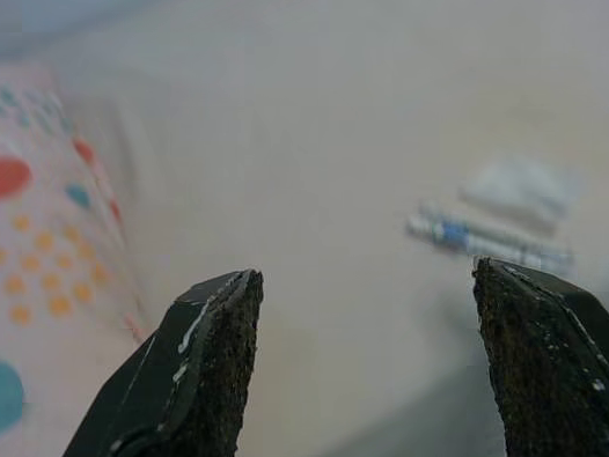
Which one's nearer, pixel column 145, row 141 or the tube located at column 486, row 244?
The tube located at column 486, row 244.

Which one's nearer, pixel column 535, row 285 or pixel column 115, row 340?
Pixel column 535, row 285.

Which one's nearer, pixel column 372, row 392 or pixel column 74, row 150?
Pixel column 372, row 392.

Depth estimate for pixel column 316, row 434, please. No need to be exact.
370mm.

